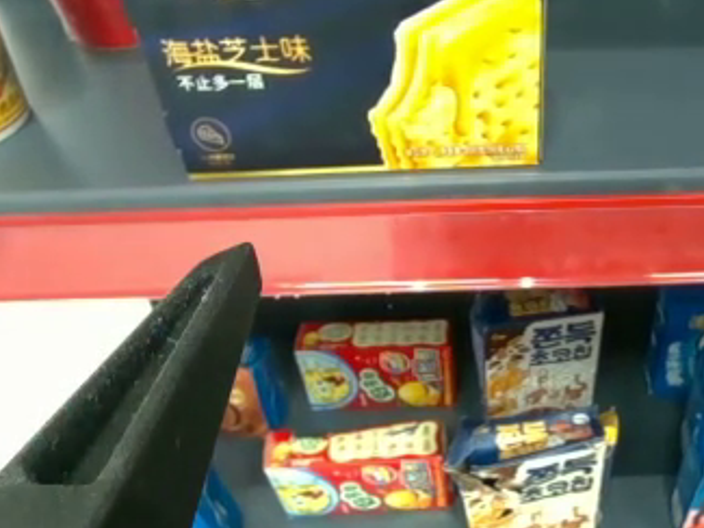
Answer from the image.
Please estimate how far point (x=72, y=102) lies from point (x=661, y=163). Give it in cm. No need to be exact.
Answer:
Around 31 cm.
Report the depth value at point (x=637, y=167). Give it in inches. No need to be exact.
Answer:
Around 12 in.
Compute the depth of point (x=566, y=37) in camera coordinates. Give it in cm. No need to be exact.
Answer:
Around 40 cm.
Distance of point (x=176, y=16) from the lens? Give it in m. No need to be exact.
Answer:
Around 0.30 m.
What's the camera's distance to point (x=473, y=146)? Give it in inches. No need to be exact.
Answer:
Around 12 in.
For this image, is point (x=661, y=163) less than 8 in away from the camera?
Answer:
No.
